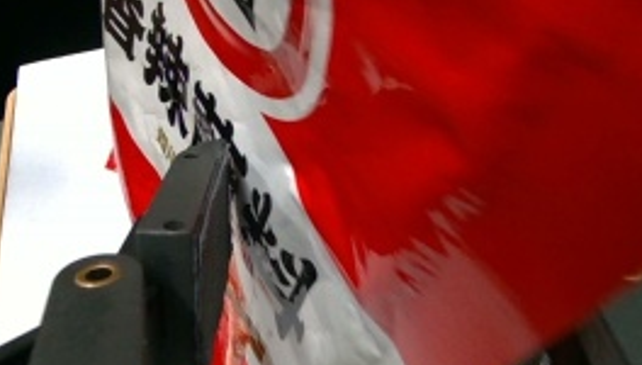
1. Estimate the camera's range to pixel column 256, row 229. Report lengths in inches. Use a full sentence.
Along the camera's viewing axis, pixel column 256, row 229 is 4.2 inches out.
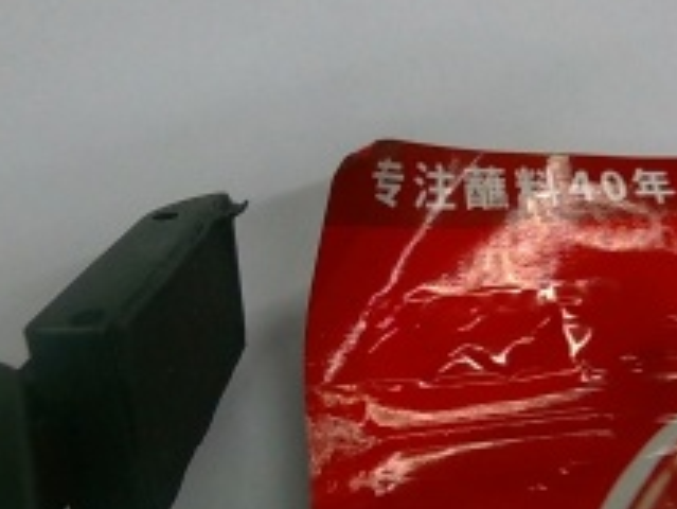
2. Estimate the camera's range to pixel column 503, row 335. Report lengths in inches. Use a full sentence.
Along the camera's viewing axis, pixel column 503, row 335 is 4.1 inches out.
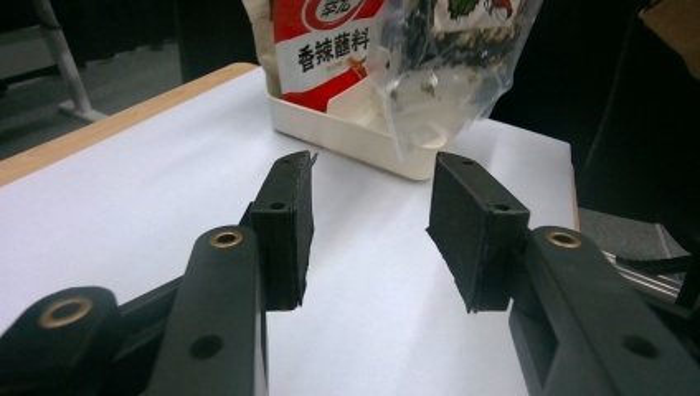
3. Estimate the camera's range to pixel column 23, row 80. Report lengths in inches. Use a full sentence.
Along the camera's viewing axis, pixel column 23, row 80 is 68.7 inches out.
